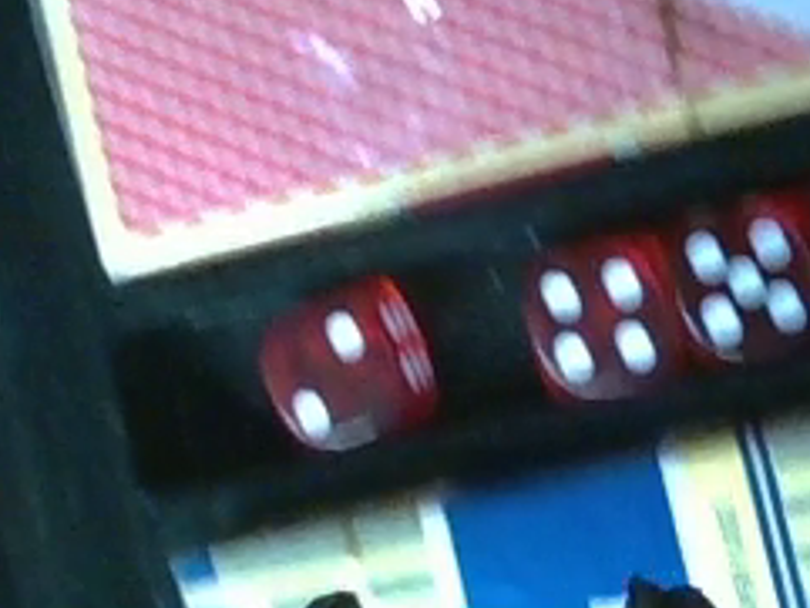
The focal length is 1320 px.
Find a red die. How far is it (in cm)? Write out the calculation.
Location: (347, 377)
Opposite edges: (274, 399), (423, 339)
Span in the image = sqrt((423 - 274)^2 + (399 - 339)^2) = 161 px
Real span ≈ 1.8 cm
Distance from the camera = focal length * real span / span in the image = 1320 * 1.8 / 161 = 14.8 cm
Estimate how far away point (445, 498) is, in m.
0.144
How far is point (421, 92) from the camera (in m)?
0.142
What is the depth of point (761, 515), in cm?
13.7
